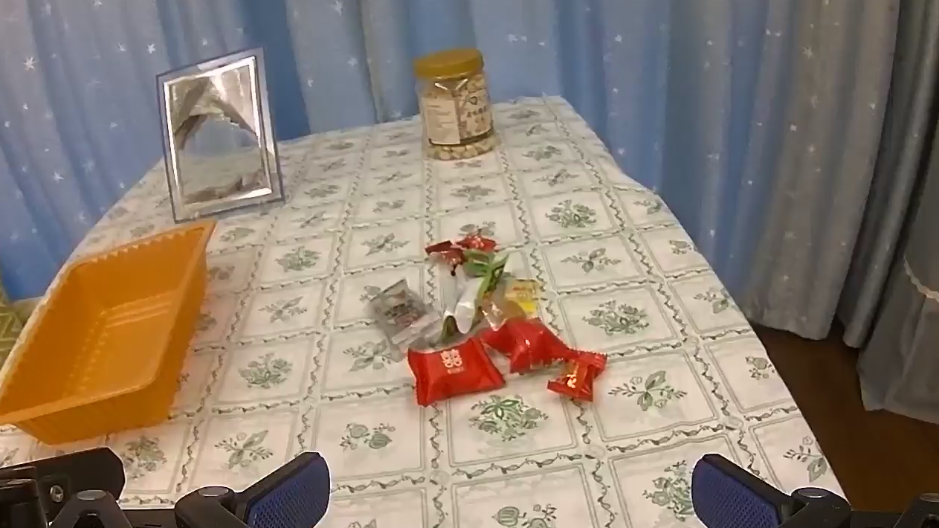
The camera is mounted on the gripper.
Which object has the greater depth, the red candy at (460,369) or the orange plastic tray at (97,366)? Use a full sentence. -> Of the red candy at (460,369) and the orange plastic tray at (97,366), the more distant from the viewpoint is the orange plastic tray.
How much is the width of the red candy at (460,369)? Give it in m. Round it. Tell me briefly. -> The red candy at (460,369) measures 0.03 metres across.
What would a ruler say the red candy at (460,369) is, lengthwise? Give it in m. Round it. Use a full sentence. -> Taking its longest dimension, the red candy at (460,369) measures about 0.06 metres.
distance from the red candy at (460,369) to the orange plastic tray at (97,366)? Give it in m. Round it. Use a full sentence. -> The real-world distance between the red candy at (460,369) and the orange plastic tray at (97,366) is approximately 0.41 metres.
